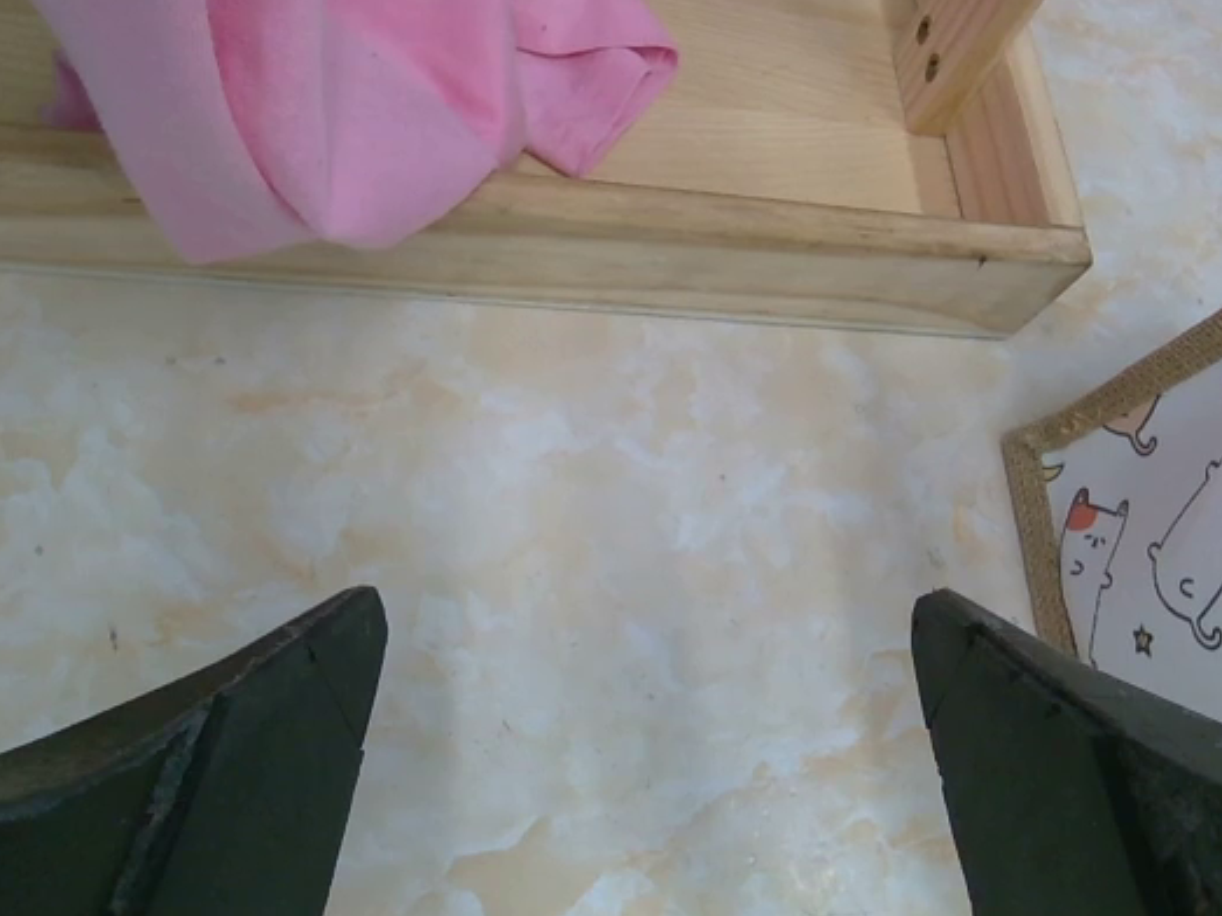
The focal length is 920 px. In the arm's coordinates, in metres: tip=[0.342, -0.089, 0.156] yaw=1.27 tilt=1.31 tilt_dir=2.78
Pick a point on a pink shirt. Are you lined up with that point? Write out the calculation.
Pink shirt: at (353, 64)
Where the gripper would land if it went straight down: (550, 750)
Offset right in the picture ≈ -0.071 m
Offset up in the picture ≈ 0.160 m
Picture right, in the arm's axes = (cos(yaw), sin(yaw)) = (cos(1.27), sin(1.27)) = (0.296, 0.955)
Picture up, in the arm's axes = (-sin(yaw), cos(yaw)) = (-0.955, 0.296)
Move = offset right * picture right + offset up * picture up = -0.071 * (0.296, 0.955) + 0.160 * (-0.955, 0.296) = (-0.174, -0.020) m
Goal = tip + move = (0.342, -0.089) + (-0.174, -0.020) = (0.168, -0.109) m
Distance to move = sqrt((-0.174)^2 + (-0.020)^2) = 0.175 m
Lined up (within 0.02 m)? 0.175 >= 0.02, so no
